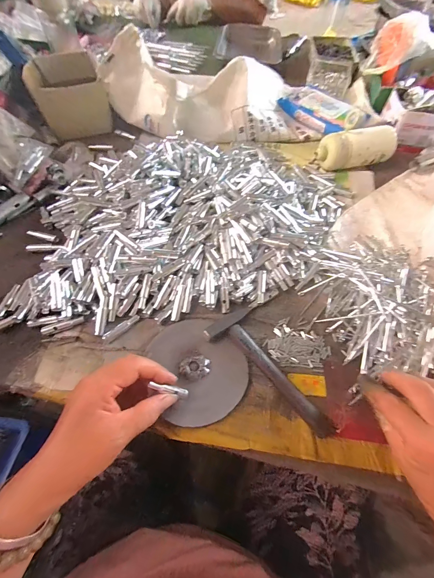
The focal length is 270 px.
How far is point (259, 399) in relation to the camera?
318 millimetres

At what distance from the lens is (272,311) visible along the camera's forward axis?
0.386 metres

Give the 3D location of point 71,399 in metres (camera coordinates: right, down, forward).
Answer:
(-0.132, 0.100, 0.244)

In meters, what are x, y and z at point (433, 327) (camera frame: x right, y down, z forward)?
(0.263, 0.046, 0.328)

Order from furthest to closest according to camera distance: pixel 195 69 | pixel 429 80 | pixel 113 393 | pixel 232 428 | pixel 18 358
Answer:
pixel 195 69 > pixel 429 80 > pixel 18 358 > pixel 232 428 > pixel 113 393

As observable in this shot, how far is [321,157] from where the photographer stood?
540 millimetres

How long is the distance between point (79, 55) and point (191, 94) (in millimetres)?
310

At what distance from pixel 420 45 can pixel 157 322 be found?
2.644 feet

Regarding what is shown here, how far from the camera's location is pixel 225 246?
1.277 ft

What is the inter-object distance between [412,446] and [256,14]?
1378mm

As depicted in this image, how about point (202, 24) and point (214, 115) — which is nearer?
point (214, 115)

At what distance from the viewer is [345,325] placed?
1.211ft

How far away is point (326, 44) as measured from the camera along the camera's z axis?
2.799ft

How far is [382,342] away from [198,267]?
0.257 meters

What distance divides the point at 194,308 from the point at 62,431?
0.659 feet

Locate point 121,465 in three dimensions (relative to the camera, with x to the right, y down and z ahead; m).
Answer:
(-0.138, 0.256, 0.390)

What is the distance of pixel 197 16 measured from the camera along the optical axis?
917 millimetres

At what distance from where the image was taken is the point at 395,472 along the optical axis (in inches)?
11.10

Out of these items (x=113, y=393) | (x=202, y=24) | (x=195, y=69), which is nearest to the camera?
(x=113, y=393)

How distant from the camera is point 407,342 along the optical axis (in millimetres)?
335

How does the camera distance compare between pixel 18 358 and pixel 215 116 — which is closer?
pixel 18 358

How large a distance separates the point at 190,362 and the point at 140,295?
118mm

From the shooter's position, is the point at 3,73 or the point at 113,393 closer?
the point at 113,393
